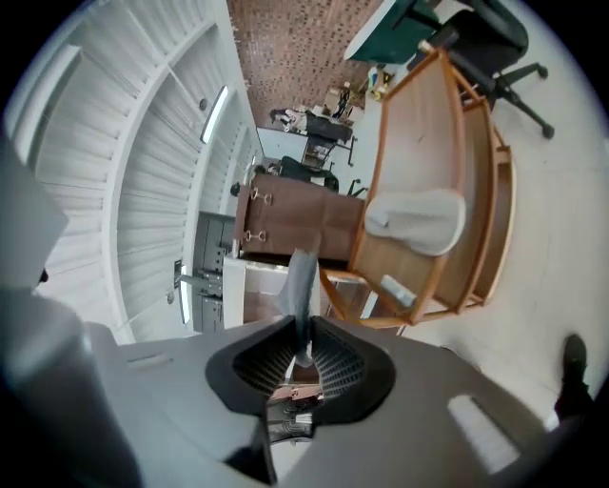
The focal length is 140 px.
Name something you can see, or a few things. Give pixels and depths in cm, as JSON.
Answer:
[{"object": "pale slipper", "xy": [419, 218], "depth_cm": 22.9}]

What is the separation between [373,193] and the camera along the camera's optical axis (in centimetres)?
41.7

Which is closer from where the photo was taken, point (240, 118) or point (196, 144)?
point (196, 144)

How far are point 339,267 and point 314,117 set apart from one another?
10.199 ft

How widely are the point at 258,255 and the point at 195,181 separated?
9.468 feet

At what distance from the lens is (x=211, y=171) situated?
2.75m

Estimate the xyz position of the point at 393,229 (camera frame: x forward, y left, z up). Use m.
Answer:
(0.301, -0.202, 0.034)

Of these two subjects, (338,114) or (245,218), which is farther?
(338,114)

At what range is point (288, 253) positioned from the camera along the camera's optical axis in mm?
484

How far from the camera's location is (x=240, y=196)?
40.2 centimetres

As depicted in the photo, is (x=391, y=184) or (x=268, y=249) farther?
(x=268, y=249)

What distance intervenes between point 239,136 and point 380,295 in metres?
5.02

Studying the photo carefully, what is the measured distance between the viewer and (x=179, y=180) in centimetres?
184.3

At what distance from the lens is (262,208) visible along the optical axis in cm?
43.6

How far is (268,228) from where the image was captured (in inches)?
17.95

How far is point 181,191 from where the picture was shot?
1.97 meters

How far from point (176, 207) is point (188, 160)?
33.77 inches

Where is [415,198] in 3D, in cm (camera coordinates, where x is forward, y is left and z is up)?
(24.2, -22.0, 9.2)
